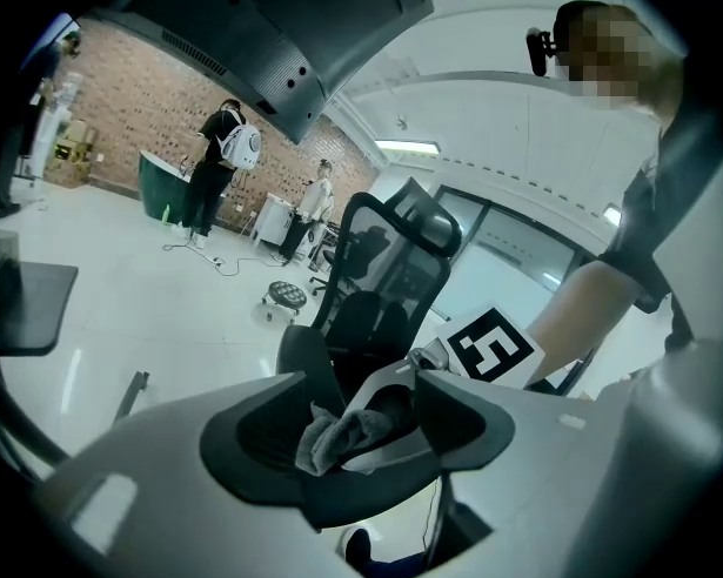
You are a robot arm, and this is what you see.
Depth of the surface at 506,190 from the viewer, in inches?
80.0in

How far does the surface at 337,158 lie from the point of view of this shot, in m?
2.887m

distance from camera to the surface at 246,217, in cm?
250.6cm

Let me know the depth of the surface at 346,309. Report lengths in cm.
55.5cm

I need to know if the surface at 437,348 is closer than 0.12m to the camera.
no

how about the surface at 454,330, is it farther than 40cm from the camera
no

